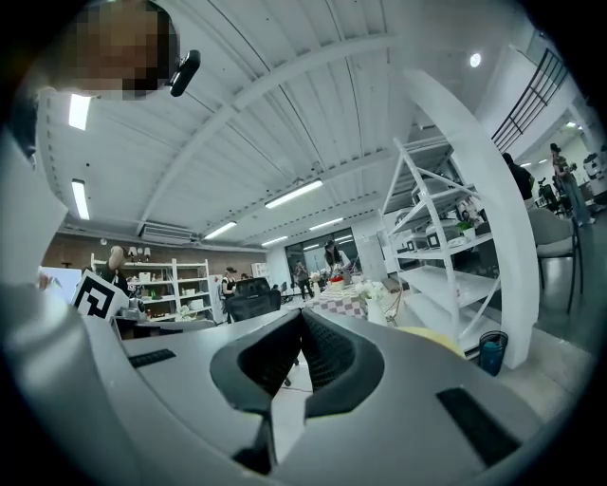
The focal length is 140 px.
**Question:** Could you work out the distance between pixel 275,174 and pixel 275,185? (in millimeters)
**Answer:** About 355 mm.

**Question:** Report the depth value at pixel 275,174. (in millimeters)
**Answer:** About 2483 mm.

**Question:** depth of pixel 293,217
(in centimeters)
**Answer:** About 480.5 cm.

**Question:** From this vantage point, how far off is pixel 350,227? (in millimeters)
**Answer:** About 5367 mm.

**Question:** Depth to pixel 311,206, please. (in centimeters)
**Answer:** About 418.6 cm.

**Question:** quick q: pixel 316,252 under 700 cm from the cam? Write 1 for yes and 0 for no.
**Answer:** 1

